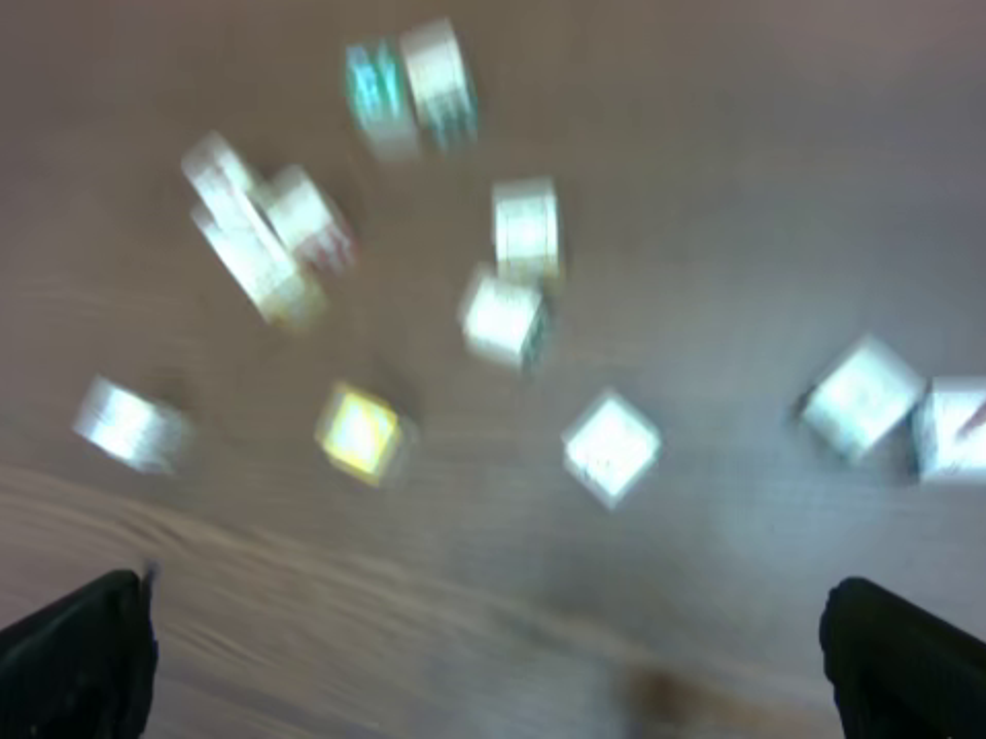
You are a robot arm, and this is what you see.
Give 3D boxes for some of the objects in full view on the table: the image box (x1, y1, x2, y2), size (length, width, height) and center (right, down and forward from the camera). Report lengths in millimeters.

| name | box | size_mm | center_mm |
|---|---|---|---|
| white cube | [562, 391, 661, 508] | [41, 41, 30] | [51, 33, 296] |
| white cube | [461, 266, 545, 368] | [55, 39, 31] | [2, -26, 324] |
| yellow cube | [317, 383, 406, 486] | [55, 40, 31] | [-68, 31, 329] |
| white cube | [492, 177, 562, 280] | [68, 32, 31] | [17, -72, 331] |
| white cube | [74, 377, 191, 473] | [78, 35, 31] | [-208, 27, 368] |
| white cube | [399, 21, 469, 124] | [80, 33, 31] | [-33, -172, 370] |

